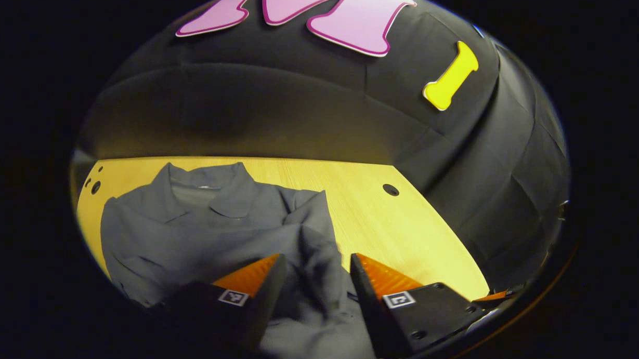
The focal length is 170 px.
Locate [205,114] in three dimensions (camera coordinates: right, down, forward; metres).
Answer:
(-0.193, -0.126, 0.214)

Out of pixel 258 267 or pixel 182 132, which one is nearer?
pixel 258 267

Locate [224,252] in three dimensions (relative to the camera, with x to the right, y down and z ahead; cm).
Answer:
(-12.9, 11.2, 17.9)

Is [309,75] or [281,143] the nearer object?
[309,75]

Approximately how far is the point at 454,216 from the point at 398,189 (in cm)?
29.1

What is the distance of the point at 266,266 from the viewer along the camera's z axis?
0.335ft

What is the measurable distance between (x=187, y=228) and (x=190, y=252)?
0.048 metres

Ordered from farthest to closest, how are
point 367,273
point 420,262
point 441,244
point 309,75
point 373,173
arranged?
point 373,173 → point 441,244 → point 420,262 → point 309,75 → point 367,273

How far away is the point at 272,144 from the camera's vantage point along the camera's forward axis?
32.8cm

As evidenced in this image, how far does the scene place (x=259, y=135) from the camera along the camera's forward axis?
29.6cm

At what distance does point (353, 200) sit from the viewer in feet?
1.153

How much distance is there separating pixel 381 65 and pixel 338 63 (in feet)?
0.272

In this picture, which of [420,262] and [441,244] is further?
[441,244]

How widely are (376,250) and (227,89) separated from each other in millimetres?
394

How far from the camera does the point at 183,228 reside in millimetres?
186

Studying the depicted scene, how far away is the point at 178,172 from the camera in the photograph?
254mm

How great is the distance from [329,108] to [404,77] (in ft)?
0.584

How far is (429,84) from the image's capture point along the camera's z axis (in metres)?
0.260

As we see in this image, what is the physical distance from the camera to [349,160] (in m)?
0.452

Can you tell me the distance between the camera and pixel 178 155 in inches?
10.51

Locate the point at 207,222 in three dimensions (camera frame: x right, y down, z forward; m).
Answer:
(-0.179, 0.076, 0.214)

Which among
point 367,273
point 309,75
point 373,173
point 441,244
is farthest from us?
point 373,173

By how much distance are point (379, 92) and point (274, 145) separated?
24.7 centimetres
